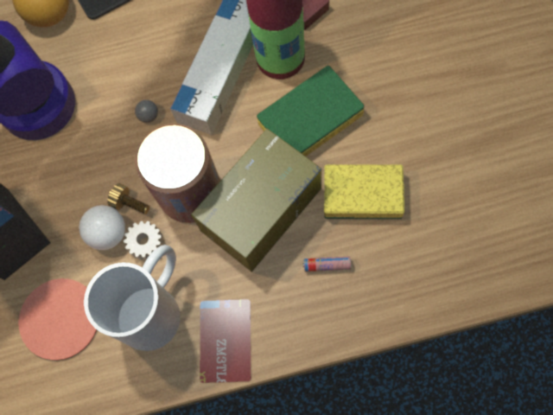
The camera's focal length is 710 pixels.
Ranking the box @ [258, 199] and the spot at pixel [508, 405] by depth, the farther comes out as the spot at pixel [508, 405].
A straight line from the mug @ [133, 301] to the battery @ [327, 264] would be 213 mm long.
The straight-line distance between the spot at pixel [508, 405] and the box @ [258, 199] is 907 mm.
